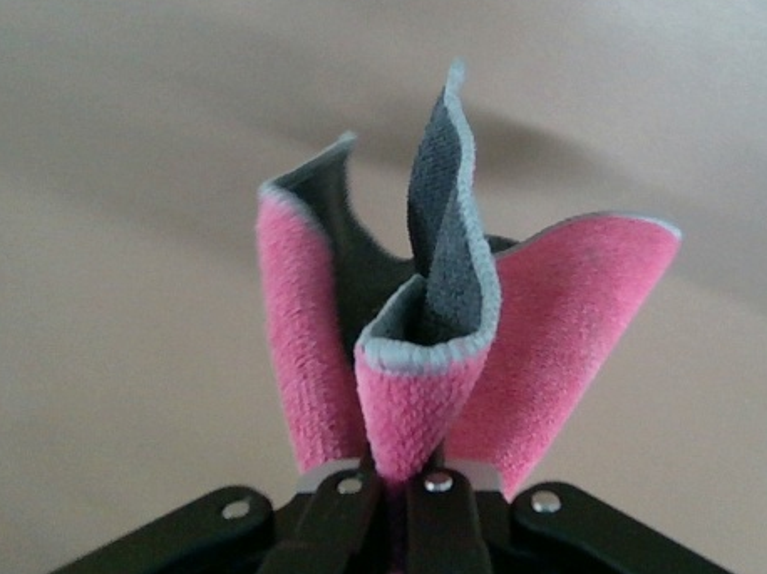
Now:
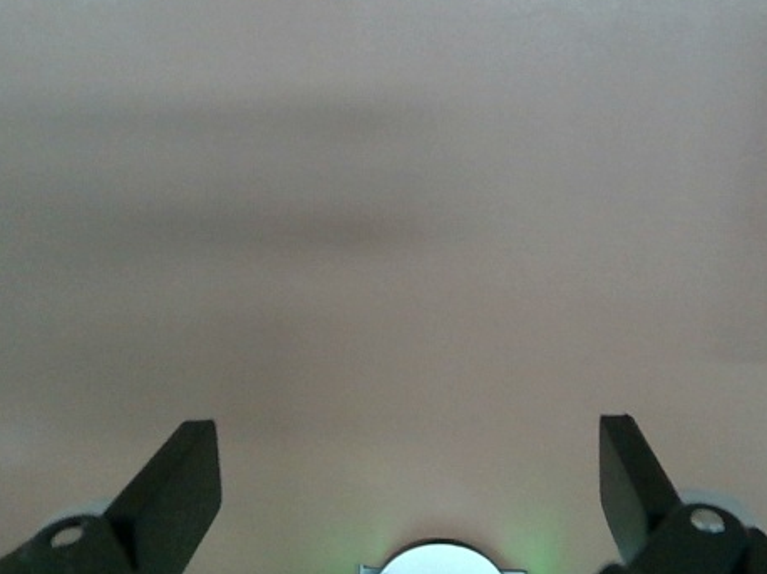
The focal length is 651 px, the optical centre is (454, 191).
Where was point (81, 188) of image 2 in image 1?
[158, 182]
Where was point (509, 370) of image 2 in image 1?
hidden
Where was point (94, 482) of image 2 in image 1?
[82, 462]
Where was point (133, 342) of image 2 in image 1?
[164, 352]
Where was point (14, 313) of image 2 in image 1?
[48, 278]
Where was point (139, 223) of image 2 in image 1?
[210, 241]
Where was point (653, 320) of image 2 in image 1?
[736, 544]
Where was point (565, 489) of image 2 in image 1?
out of view
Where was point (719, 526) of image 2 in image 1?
on the gripper
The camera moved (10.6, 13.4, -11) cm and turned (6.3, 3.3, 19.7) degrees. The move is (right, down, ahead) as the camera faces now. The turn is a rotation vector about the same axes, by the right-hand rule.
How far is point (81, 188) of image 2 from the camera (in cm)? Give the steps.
In image 1: (158, 182)
Lens distortion: small
With the camera's turn undone = (158, 182) rotated by (-6.3, -3.3, -19.7) degrees = (135, 365)
Parallax in y = 365 - 188 = 177 px
Pixels from centre = 365 - 191 = 174 px
Depth = (focal length * move down - pixels from centre * move ahead) / parallax = (651 * 13.4 - 174 * (-11)) / 177 = (8723.4 - (-1914)) / 177 = 10637.4 / 177 = 60.1 cm
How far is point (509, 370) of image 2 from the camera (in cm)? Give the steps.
In image 1: hidden, so can't triangulate
Estimated depth ~ 64.3 cm
